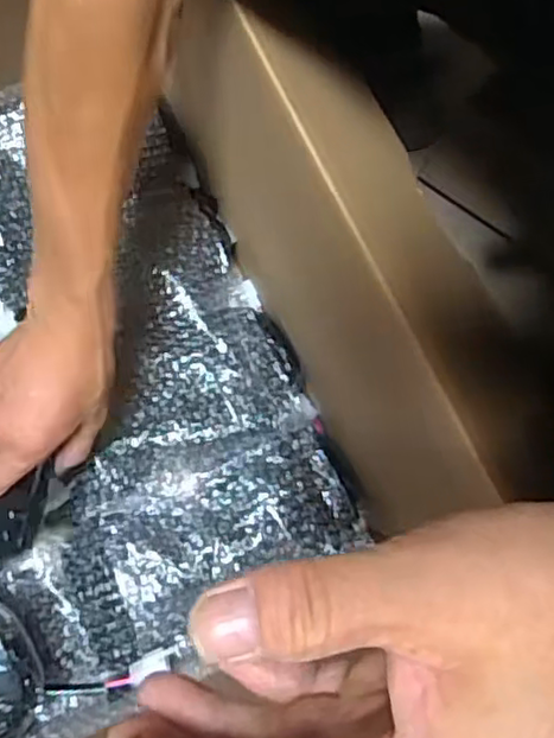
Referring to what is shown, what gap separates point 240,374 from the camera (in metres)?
0.648

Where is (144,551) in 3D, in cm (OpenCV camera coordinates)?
(-11.4, 14.8, 63.4)

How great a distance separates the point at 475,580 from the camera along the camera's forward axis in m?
0.189

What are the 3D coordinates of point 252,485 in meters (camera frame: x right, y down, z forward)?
(-0.025, 0.095, 0.649)

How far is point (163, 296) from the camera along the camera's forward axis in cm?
64.7

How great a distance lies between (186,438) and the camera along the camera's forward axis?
633mm

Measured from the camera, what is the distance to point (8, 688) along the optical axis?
0.569m

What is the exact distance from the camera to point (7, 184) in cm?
64.6

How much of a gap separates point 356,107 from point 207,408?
29.5 cm

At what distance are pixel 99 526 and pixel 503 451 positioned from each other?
0.362 meters

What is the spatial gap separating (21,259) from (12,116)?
0.140 metres

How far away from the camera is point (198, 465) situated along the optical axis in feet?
2.122

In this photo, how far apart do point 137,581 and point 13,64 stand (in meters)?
0.446

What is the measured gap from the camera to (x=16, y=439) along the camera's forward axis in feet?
1.509

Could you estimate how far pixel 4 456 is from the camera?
479 millimetres

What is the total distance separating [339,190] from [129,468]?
33.2 cm

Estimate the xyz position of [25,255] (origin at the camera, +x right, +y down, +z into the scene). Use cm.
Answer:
(-22.9, -10.4, 64.3)

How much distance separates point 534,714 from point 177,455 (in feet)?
1.578
